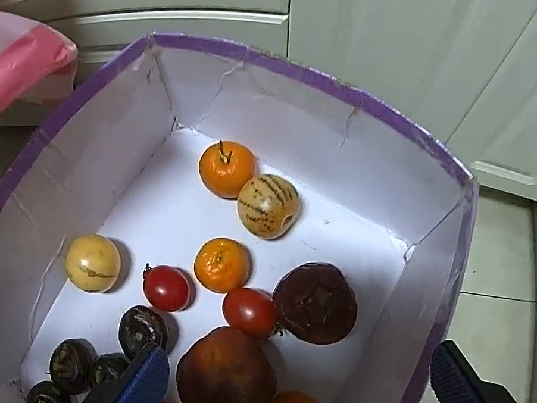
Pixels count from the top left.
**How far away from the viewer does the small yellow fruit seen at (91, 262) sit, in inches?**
That's 9.2 in.

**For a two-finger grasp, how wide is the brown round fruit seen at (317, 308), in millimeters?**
I'd estimate 48 mm.

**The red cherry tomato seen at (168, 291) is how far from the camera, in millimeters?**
246 mm, roughly.

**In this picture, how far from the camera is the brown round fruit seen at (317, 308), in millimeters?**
That's 215 mm.

